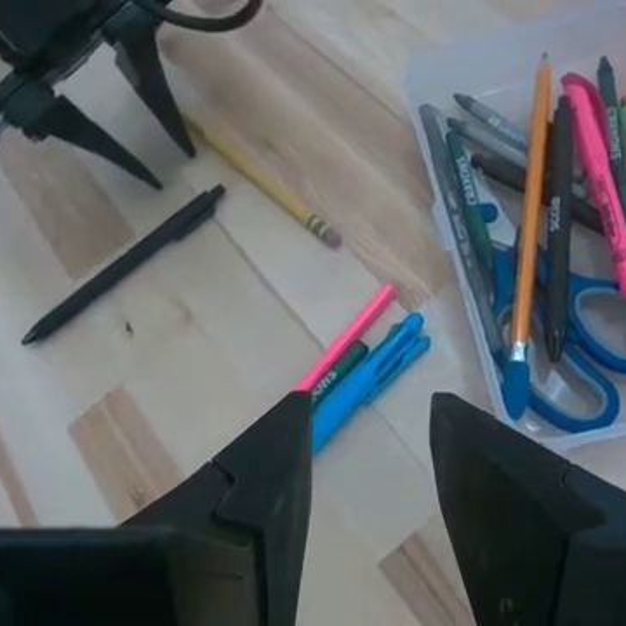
(1) When listing objects in order starting from the image's left edge, does the blue-handled scissors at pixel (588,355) come before or after the gripper?
Solution: after
(2) Which side edge of the image, right or left, would the blue-handled scissors reach if pushed sideways along the longest route out?
Solution: left
